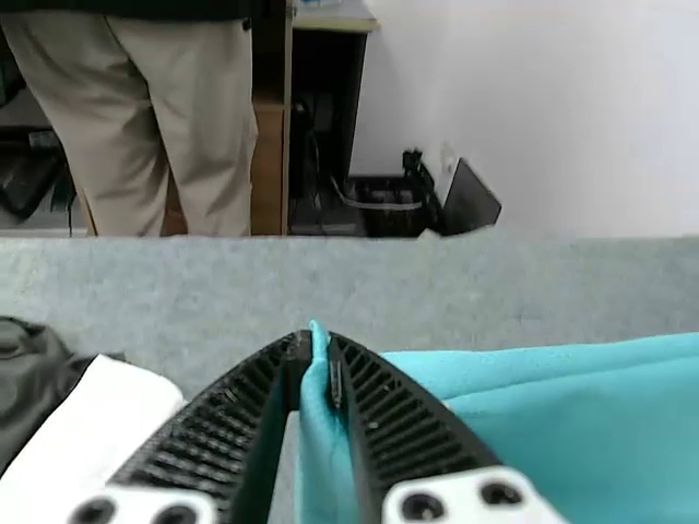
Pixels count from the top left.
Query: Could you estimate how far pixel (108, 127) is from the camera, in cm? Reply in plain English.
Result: The camera sees pixel (108, 127) at a depth of 88.3 cm.
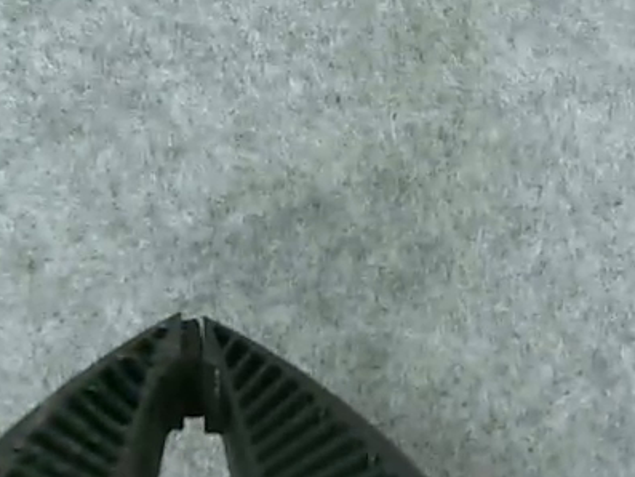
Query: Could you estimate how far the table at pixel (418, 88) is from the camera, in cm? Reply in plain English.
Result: The camera sees the table at pixel (418, 88) at a depth of 19.1 cm.
